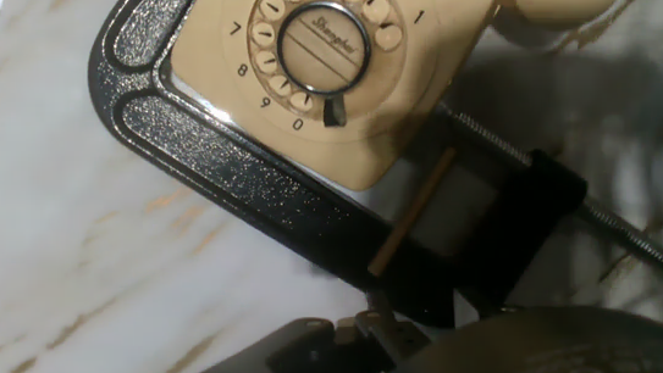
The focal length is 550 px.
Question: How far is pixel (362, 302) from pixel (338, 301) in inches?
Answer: That's roughly 0.6 inches.

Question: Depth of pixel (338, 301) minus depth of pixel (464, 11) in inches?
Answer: 4.0 inches.

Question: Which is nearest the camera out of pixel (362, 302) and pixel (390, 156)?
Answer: The nearer one is pixel (390, 156).

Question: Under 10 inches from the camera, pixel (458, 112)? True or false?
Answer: False

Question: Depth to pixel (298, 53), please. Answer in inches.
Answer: Estimated at 10.5 inches.

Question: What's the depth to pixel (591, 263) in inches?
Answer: Estimated at 14.8 inches.

